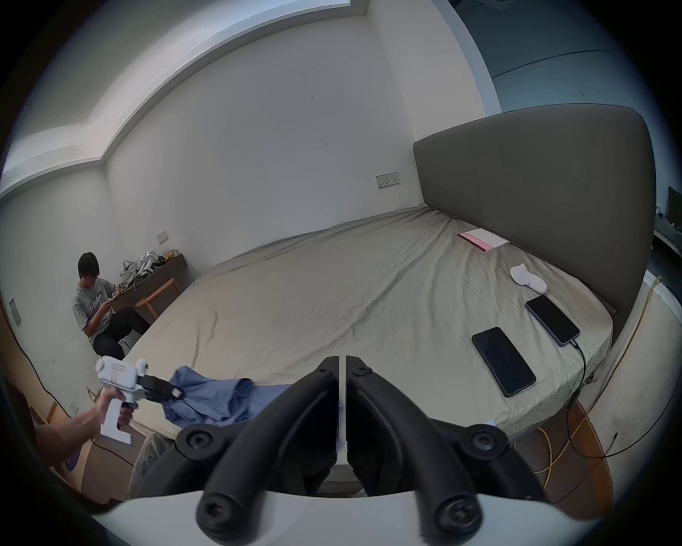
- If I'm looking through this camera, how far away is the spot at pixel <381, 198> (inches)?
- 57.7 in
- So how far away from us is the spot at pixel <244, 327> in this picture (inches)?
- 25.3 in
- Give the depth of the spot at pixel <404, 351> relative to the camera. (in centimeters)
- 39.9 cm
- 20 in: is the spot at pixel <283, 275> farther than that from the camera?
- Yes
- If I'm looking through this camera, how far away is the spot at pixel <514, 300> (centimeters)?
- 39.4 cm
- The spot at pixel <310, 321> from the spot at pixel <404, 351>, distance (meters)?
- 0.294 m
